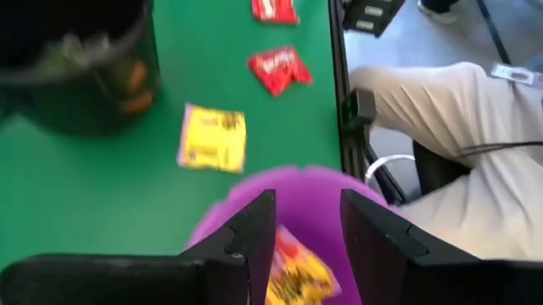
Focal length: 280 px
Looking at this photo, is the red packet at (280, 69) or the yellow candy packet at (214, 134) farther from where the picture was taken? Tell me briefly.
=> The farther one is the red packet.
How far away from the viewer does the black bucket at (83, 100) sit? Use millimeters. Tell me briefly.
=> The depth is 229 mm.
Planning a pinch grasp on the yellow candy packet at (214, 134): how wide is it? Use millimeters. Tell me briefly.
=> The yellow candy packet at (214, 134): about 78 mm.
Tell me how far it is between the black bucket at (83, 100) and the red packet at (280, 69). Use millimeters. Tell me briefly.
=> About 250 mm, straight-line.
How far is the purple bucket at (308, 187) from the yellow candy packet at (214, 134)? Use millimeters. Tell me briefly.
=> Around 169 mm, point to point.
